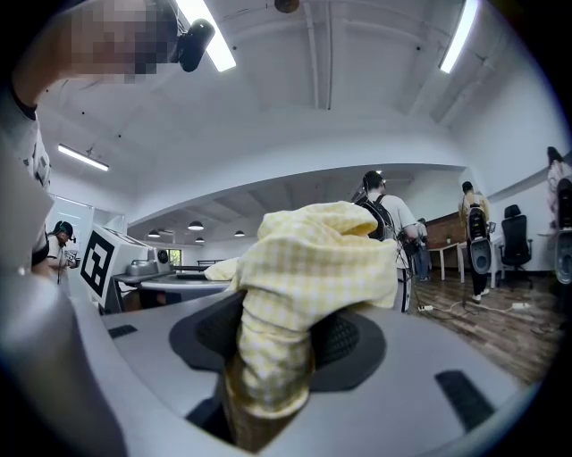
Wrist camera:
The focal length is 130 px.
estimated depth of the surface at (241, 188) = 1.80 m
the surface at (249, 150)/the surface at (334, 183) farther from lens = the surface at (334, 183)
straight-line distance the surface at (334, 183) to the surface at (241, 188) = 3.48 m
camera proximity the surface at (172, 162) vs the surface at (370, 203) = the surface at (370, 203)
